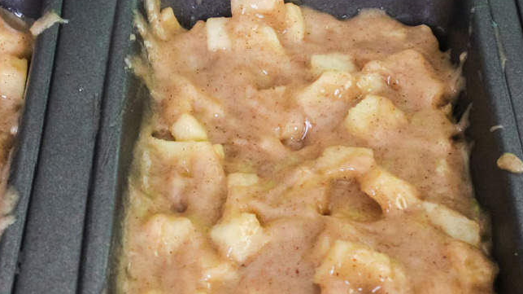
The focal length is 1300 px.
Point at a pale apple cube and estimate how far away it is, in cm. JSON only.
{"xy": [355, 266], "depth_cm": 19.6}
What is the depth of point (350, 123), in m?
0.220
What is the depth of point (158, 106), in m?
0.226
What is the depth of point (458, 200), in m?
0.214
